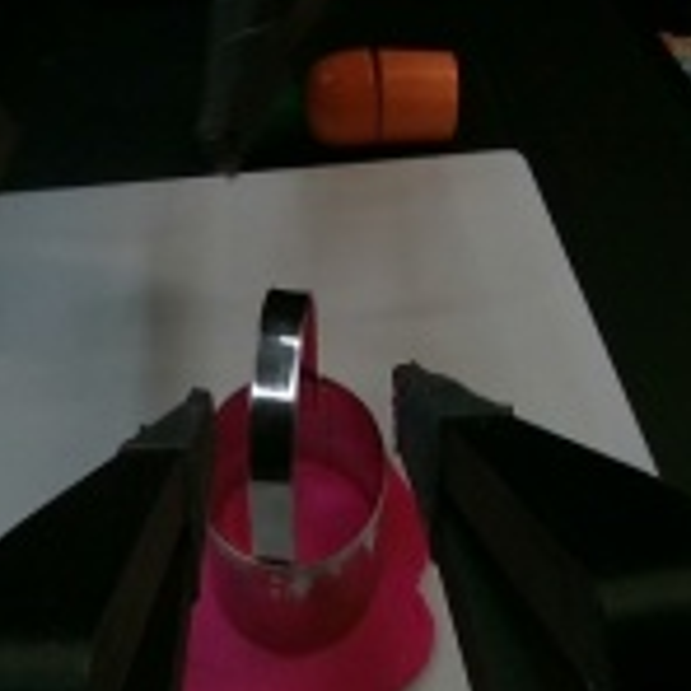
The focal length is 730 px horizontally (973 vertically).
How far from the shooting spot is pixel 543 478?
97mm

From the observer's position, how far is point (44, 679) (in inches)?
2.74

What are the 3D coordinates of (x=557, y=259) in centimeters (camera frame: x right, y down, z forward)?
(9.2, -2.8, 32.3)

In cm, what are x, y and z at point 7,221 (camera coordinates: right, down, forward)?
(-16.1, -4.4, 33.3)

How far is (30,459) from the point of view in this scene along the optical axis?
0.842 feet

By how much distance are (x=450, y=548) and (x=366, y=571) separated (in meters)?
0.09

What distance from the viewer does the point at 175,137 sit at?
378 millimetres

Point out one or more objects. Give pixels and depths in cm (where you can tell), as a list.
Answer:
- cutter (310, 539)
- white cutting board (114, 305): 30.2 cm
- pink dough (291, 679): 21.2 cm

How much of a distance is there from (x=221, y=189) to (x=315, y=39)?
12.8cm

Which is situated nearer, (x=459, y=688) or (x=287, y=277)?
(x=459, y=688)

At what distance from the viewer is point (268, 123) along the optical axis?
1.162 ft

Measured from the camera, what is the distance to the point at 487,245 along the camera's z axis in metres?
0.33

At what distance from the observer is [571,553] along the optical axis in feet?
0.27

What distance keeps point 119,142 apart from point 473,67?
0.20 meters

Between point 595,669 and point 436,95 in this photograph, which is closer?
point 595,669

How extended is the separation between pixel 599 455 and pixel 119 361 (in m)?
0.22

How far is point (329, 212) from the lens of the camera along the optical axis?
1.107ft

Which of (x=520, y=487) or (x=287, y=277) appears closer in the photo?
(x=520, y=487)
